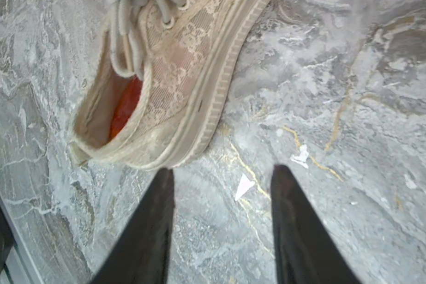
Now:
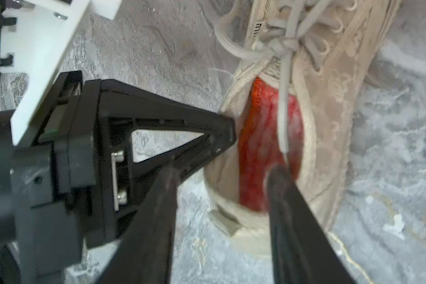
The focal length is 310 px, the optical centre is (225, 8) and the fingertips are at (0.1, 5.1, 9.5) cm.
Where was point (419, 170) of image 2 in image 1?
[324, 101]
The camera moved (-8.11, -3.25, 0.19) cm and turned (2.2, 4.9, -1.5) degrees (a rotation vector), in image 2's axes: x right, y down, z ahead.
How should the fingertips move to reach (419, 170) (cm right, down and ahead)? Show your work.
In image 1: (324, 101)
Lens distortion: small
With the camera's turn undone = (324, 101) rotated by (-2.2, -4.9, 1.5) degrees = (294, 114)
Disparity in x = 294 − 419 = -125 px
Pixels from centre = 294 − 225 = 69 px
Depth = (focal length × move right − pixels from centre × move ahead) / disparity = (310 × (-8.11) − 69 × 0.19) / (-125) = (-2514.1 − 13.11) / (-125) = -2527.21 / (-125) = 20.2 cm
Right of the camera ≈ 12.8 cm
Down from the camera ≈ 9.8 cm
From the fingertips = (right, down, depth) − fingertips = (12.8, 9.8, 20.2) − (0.1, 5.1, 9.5) = (12.7, 4.7, 10.7) cm
If I closed now, would that point be between the fingertips? no
